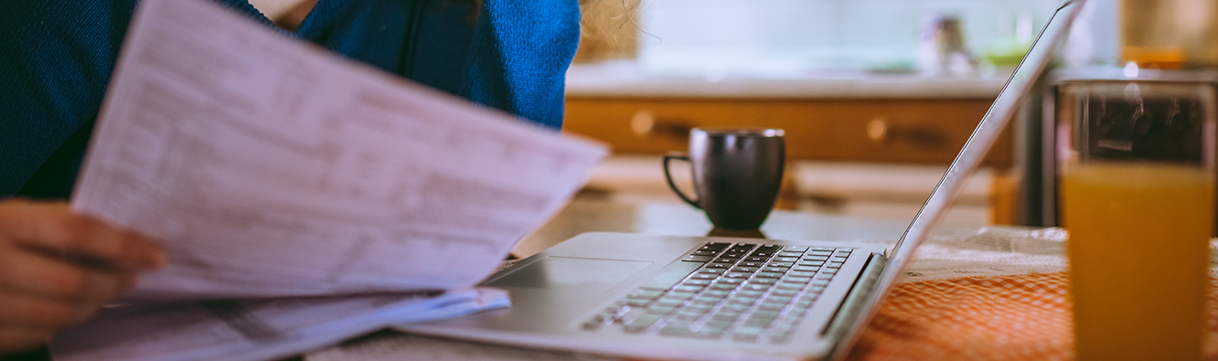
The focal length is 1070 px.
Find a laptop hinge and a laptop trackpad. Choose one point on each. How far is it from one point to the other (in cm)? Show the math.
Laptop hinge: pixel (855, 295), depth ~ 62.5 cm
Laptop trackpad: pixel (571, 272), depth ~ 71.4 cm
Difference in the image plane ~ 16.9 cm
Depth difference = 71.4 - 62.5 = 8.9 cm
Straight-line distance = sqrt(difference in the image plane**2 + depth difference**2) = sqrt(16.9**2 + 8.9**2) = 19.1 cm
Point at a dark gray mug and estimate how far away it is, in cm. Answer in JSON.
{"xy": [733, 174], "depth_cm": 96.0}
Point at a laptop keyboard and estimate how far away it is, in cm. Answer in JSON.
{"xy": [730, 293], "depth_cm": 62.9}
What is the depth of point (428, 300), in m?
0.601
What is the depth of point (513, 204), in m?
0.541
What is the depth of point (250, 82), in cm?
50.0
